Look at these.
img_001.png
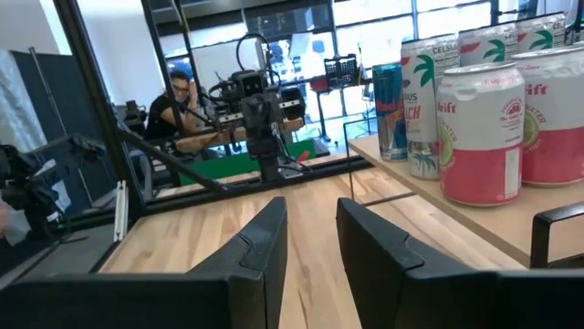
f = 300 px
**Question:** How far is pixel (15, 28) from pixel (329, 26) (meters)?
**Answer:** 3.54 metres

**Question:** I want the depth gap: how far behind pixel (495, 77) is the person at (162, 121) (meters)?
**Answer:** 1.82 metres

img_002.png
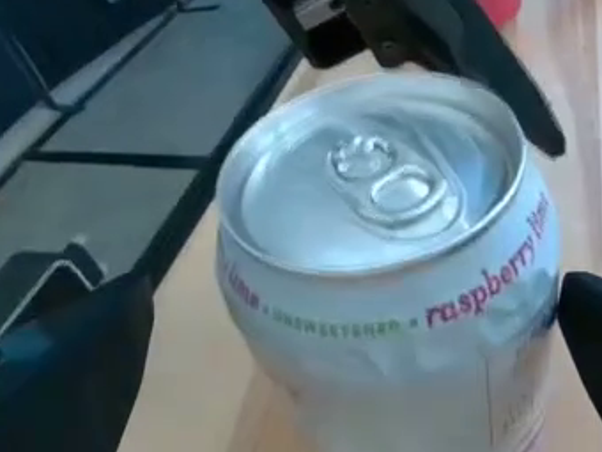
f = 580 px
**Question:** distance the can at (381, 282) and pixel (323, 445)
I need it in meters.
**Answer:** 0.05 metres

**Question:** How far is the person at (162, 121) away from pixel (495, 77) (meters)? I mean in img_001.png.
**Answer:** 2.11 metres

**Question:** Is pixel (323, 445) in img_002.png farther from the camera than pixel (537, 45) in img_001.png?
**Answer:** No

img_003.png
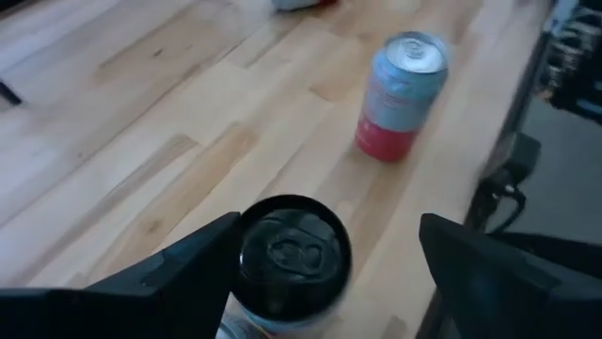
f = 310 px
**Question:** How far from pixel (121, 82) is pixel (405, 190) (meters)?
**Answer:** 0.39 metres

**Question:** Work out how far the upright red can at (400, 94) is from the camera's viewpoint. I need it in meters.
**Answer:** 0.25 metres

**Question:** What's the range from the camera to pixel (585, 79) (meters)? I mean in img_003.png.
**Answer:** 0.56 metres

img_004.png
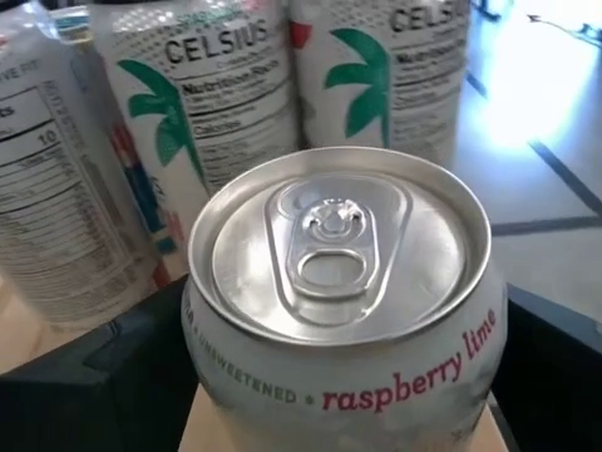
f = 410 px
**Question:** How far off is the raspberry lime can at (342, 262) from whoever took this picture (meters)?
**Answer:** 0.07 metres

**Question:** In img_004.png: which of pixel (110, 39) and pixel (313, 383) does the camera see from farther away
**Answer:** Pixel (110, 39)

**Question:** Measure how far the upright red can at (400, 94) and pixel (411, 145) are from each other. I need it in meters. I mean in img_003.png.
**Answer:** 0.08 metres

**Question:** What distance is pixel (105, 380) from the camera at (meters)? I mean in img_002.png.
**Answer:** 0.09 metres

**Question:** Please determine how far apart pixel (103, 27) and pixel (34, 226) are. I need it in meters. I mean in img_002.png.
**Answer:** 1.21 metres

